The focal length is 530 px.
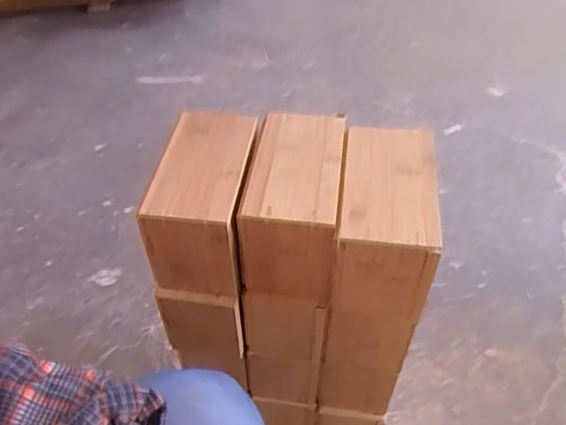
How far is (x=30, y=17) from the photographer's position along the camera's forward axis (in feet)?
5.341

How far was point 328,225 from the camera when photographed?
0.423 meters

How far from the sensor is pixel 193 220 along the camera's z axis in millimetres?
423

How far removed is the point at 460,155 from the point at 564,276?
0.354m

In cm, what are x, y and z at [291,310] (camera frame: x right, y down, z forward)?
(0.7, 9.3, 50.5)

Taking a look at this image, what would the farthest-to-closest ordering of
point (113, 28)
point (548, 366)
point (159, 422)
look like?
1. point (113, 28)
2. point (548, 366)
3. point (159, 422)

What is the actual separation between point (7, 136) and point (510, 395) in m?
1.275

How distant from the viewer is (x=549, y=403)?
85.1 centimetres

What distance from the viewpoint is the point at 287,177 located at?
0.454 metres

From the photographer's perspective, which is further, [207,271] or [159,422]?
[207,271]

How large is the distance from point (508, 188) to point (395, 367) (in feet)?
2.490

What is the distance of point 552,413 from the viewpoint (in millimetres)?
842

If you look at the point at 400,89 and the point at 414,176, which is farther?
the point at 400,89

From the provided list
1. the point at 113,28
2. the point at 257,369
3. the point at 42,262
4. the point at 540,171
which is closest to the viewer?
the point at 257,369

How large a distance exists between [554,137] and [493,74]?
26.7cm

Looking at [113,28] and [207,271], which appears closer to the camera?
[207,271]

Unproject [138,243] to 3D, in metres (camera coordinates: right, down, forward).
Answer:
(-0.283, 0.061, 1.018)

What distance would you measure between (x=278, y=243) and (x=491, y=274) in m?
0.704

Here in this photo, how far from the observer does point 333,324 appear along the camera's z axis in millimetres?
509

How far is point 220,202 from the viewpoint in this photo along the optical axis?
0.431m

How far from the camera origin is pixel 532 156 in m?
1.263

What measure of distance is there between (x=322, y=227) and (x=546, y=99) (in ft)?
3.878

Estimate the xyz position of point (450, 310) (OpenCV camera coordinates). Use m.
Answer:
(0.295, 0.174, 0.968)
